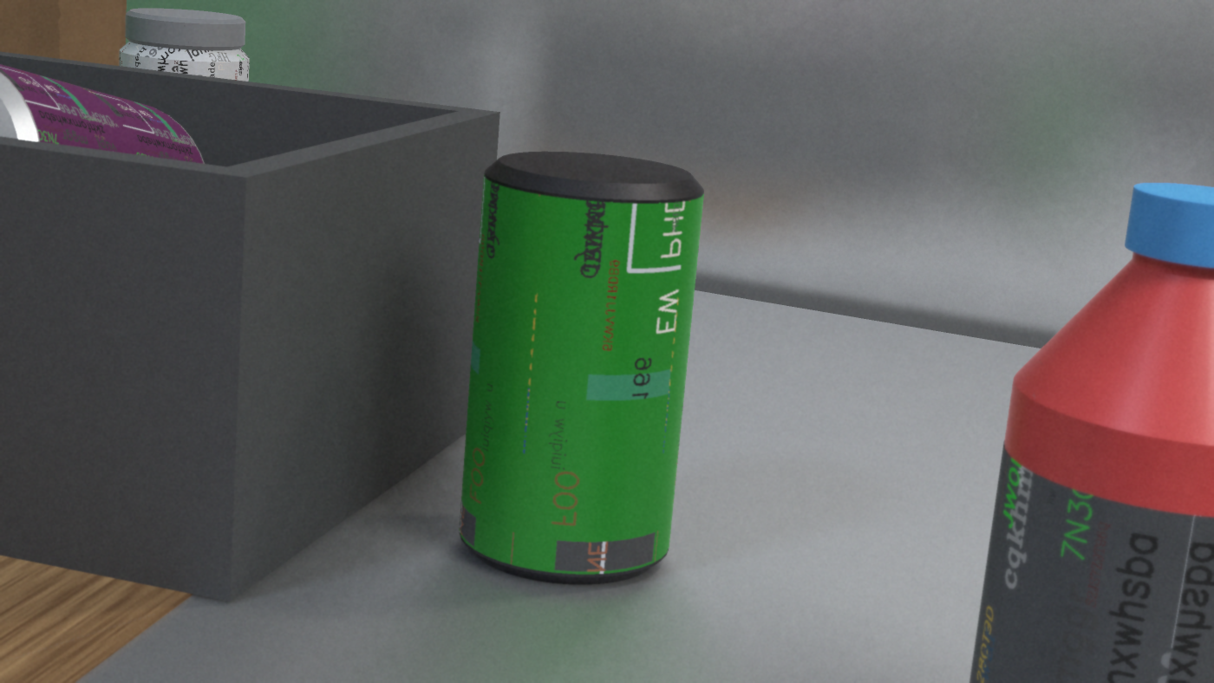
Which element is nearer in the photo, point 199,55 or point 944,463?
point 944,463

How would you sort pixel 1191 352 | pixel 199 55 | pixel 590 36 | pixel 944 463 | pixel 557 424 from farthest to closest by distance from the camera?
1. pixel 590 36
2. pixel 199 55
3. pixel 944 463
4. pixel 557 424
5. pixel 1191 352

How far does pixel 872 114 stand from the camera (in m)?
0.945

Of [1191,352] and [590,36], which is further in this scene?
[590,36]

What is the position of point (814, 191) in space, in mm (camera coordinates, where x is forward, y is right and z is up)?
(965, 110, 79)

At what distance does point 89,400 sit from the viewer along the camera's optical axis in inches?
19.98

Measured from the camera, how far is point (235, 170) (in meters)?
0.489

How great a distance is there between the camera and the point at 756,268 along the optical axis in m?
0.986

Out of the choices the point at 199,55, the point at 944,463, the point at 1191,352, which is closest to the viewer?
the point at 1191,352

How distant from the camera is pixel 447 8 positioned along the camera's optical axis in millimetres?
1028

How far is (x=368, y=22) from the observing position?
1.049 metres

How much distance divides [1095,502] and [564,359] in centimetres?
18.9

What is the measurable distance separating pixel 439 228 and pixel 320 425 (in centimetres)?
10.2

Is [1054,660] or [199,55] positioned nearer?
[1054,660]

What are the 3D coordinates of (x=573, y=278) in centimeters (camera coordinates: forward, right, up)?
(51.8, -1.0, 1.8)

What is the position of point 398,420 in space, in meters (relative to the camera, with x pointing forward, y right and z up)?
(0.613, -0.070, -0.027)

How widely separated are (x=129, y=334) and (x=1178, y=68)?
22.65 inches

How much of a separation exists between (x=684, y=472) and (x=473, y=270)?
0.350ft

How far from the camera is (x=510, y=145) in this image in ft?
3.376

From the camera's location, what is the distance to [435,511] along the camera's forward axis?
597 millimetres

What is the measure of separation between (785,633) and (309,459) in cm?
15.1

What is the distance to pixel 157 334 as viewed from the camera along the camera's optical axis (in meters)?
0.497

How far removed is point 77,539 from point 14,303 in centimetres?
6.9
